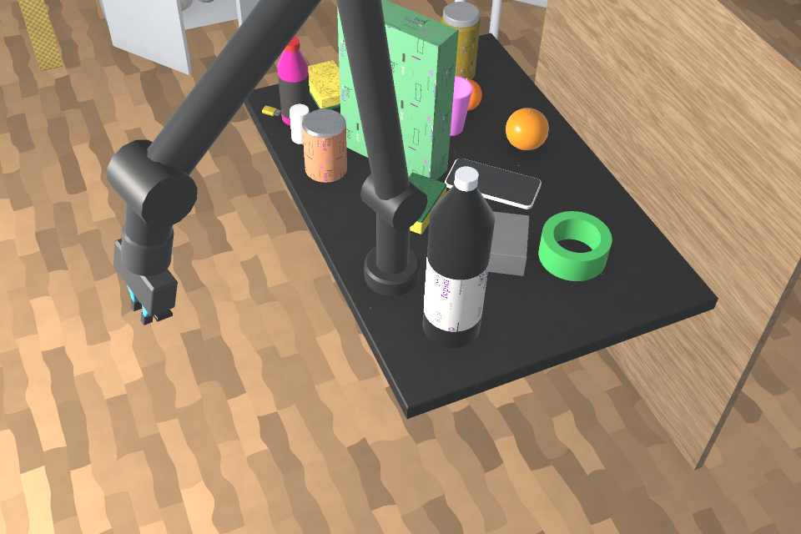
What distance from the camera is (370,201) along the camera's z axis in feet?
4.49

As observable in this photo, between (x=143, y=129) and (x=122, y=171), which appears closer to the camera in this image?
(x=122, y=171)

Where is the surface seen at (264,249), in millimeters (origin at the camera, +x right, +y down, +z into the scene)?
(-341, -43, 2375)

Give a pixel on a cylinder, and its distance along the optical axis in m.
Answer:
[295, 122], 1.682 m

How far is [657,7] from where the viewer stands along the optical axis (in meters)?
1.65

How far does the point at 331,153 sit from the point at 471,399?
0.74m

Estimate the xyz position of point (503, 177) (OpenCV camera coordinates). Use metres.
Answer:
(0.181, -0.158, 1.660)

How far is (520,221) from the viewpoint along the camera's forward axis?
1535 mm

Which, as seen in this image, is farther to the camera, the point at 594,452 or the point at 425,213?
the point at 594,452

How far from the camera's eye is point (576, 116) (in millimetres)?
2015

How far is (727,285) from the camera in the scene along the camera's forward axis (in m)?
1.69

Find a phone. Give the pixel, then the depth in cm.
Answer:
[501, 183], 164.8 cm

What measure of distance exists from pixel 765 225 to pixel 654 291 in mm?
227

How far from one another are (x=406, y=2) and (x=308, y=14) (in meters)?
2.22

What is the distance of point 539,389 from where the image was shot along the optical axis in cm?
211.0

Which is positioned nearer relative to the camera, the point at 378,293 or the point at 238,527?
the point at 378,293

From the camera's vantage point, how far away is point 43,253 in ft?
7.71

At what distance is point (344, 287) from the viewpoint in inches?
58.79

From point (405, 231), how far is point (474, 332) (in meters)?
0.18
